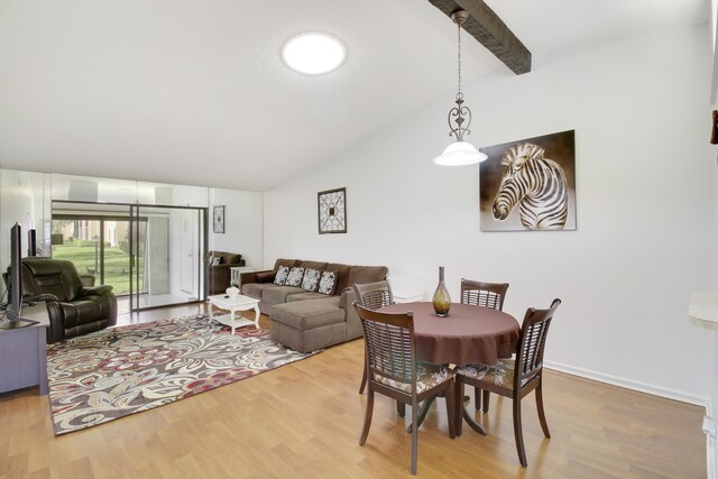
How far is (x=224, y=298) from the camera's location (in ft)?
16.0

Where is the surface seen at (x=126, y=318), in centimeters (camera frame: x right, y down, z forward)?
(-370, 125, 546)

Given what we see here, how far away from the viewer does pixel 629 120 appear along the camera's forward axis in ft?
9.73

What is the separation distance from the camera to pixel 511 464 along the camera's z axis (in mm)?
2016

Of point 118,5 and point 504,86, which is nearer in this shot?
point 118,5

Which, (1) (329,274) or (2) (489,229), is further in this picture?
(1) (329,274)

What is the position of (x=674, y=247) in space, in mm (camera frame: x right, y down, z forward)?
(2546, 63, 2771)

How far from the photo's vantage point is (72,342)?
4.20 metres

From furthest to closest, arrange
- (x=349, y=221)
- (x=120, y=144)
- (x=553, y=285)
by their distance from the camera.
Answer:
(x=349, y=221) > (x=120, y=144) > (x=553, y=285)

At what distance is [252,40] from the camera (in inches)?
114

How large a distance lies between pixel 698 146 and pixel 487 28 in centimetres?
187

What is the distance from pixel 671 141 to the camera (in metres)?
2.78

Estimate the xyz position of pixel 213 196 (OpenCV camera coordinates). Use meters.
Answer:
(-2.75, -0.81, 6.50)

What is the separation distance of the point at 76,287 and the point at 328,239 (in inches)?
141

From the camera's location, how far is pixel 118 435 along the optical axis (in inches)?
90.9

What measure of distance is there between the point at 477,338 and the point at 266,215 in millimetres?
5870

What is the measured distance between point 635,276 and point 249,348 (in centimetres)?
391

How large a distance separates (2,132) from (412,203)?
4.59m

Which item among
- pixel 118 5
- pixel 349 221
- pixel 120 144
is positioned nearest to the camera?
pixel 118 5

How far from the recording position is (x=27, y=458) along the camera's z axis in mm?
2068

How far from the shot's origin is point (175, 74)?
3.15 m

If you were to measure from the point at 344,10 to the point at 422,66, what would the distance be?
113 centimetres

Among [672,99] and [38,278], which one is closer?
[672,99]
